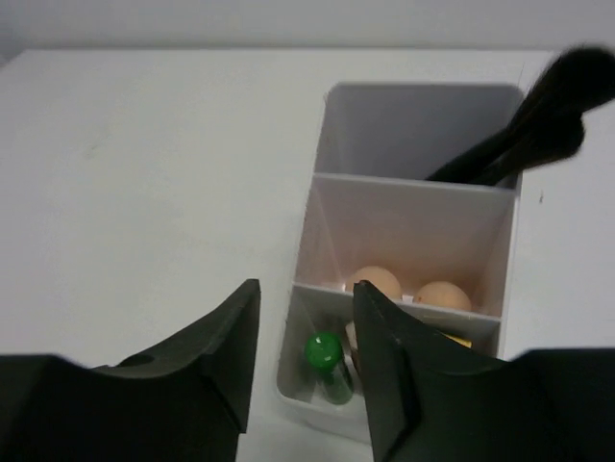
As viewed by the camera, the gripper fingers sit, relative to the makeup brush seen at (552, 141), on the left.
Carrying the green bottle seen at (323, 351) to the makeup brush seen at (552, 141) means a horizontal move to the right in the frame.
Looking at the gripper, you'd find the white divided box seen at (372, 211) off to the right in this shot.
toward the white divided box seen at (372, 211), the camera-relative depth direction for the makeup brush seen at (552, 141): farther
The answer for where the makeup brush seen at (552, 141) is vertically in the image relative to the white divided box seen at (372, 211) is up.
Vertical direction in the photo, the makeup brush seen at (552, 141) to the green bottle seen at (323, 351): down.
